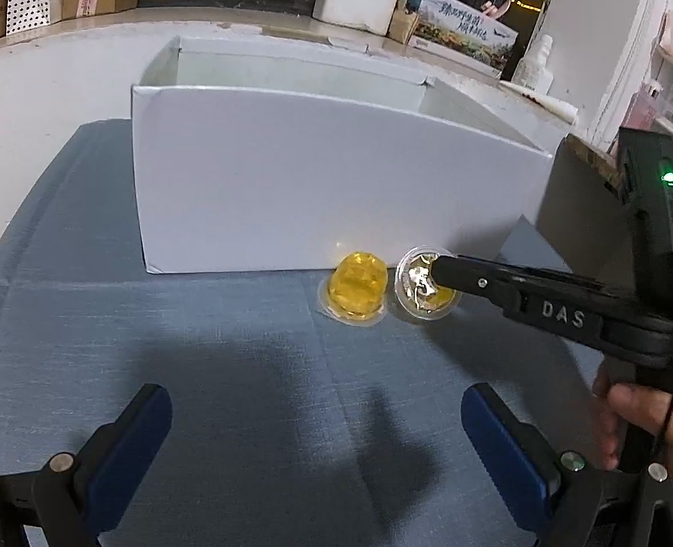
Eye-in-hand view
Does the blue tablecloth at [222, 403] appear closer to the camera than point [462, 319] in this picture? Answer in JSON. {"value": true}
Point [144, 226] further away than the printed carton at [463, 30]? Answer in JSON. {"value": false}
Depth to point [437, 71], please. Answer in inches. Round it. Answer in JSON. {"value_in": 17}
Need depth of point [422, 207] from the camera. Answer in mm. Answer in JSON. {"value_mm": 227}
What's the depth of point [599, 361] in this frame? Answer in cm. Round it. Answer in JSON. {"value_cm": 26}
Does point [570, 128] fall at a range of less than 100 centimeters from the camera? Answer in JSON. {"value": true}
